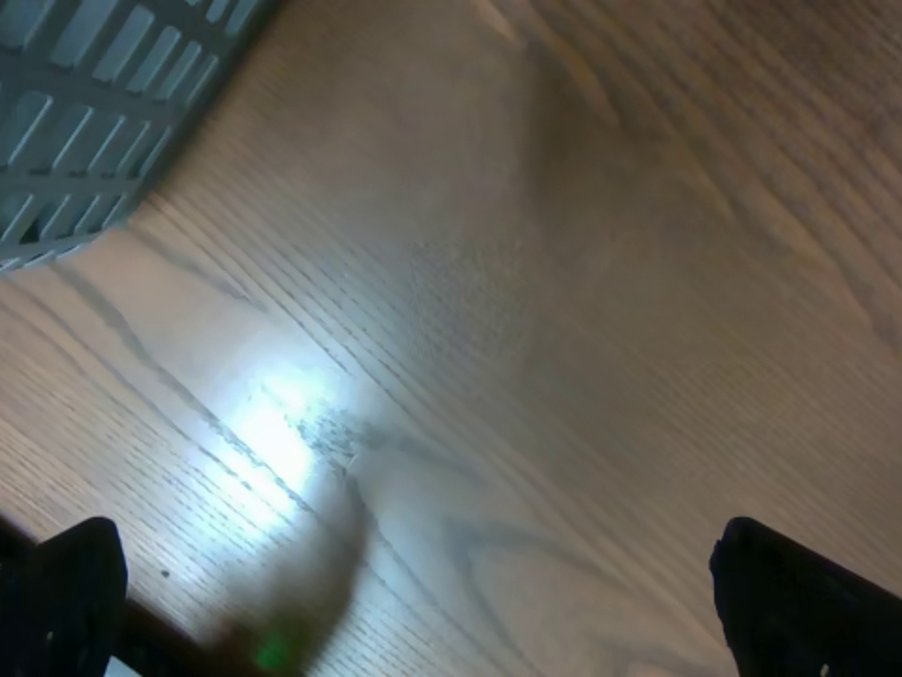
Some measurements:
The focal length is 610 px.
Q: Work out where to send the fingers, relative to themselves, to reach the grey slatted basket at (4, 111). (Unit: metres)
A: 0.111 m left, 0.055 m up and 0.106 m forward
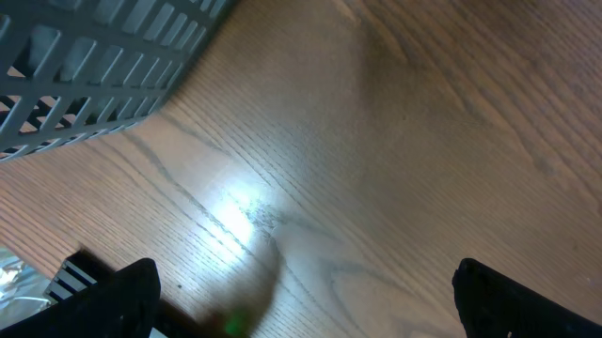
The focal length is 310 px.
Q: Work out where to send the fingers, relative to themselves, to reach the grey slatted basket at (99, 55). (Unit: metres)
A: 0.112 m left, 0.055 m up and 0.106 m forward
